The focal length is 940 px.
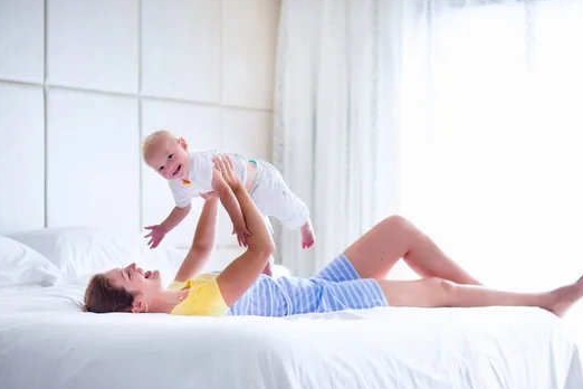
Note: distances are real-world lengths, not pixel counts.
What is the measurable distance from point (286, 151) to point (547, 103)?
4.97 ft

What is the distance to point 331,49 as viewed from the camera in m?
5.38

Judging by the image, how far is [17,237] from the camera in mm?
3681

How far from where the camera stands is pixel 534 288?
475cm

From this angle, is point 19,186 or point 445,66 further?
point 445,66

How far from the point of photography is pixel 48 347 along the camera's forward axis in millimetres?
2219

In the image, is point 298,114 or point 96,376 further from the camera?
point 298,114

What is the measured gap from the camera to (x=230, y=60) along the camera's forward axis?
519 centimetres

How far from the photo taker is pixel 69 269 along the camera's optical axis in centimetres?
353

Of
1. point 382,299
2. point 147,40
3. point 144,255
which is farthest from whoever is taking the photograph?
point 147,40

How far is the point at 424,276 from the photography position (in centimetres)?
323

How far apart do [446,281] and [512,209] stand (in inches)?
74.5

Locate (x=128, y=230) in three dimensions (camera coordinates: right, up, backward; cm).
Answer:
(-72, -16, -418)

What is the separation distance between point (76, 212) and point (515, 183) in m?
2.20

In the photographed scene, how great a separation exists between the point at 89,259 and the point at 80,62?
1.03 meters

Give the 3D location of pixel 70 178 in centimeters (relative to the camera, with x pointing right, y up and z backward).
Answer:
(-97, 7, -416)

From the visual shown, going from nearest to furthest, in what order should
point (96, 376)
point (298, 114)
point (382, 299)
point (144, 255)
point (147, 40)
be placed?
point (96, 376), point (382, 299), point (144, 255), point (147, 40), point (298, 114)

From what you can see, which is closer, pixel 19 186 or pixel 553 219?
pixel 19 186

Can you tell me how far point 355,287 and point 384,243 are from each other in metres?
0.25

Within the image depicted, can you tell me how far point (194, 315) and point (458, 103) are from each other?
2871 mm

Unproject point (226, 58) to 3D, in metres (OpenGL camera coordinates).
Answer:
(-0.36, 0.74, -5.15)

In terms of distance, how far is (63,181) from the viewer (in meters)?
4.12

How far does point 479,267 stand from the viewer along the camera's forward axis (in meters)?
4.93
